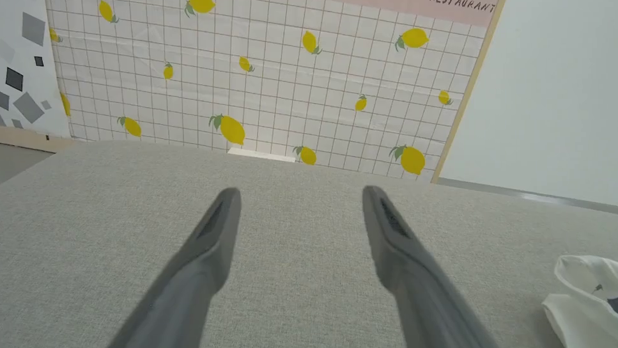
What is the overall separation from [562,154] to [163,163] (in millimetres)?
1371

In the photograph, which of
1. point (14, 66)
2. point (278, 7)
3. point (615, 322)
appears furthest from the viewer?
point (14, 66)

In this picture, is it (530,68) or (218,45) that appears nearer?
(218,45)

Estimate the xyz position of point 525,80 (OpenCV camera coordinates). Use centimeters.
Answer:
(72.2, -31.4, 106.9)

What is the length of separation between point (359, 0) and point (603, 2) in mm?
780

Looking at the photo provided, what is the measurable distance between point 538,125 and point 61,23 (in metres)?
1.61

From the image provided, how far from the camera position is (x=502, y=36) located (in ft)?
3.31

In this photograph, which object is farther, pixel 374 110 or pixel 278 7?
pixel 374 110

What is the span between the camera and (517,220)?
1.467 feet

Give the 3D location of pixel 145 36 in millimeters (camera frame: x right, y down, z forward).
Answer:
(-486, -409, 893)

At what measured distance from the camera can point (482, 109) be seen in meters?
1.12

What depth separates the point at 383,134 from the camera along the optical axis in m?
1.00

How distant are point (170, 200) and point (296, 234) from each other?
0.16 meters

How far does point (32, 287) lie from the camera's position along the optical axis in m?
0.23

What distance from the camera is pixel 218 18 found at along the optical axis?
862mm

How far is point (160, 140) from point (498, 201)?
982 mm

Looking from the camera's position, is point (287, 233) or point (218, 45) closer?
point (287, 233)

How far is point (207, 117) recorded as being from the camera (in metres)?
1.00

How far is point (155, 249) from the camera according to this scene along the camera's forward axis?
0.958 ft

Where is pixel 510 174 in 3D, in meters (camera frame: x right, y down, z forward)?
(0.773, 0.003, 1.232)

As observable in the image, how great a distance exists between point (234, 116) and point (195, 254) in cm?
96.5

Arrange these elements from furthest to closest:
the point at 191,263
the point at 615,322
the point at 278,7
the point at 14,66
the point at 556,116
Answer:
1. the point at 556,116
2. the point at 14,66
3. the point at 278,7
4. the point at 615,322
5. the point at 191,263

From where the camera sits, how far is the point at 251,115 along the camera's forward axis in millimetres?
994
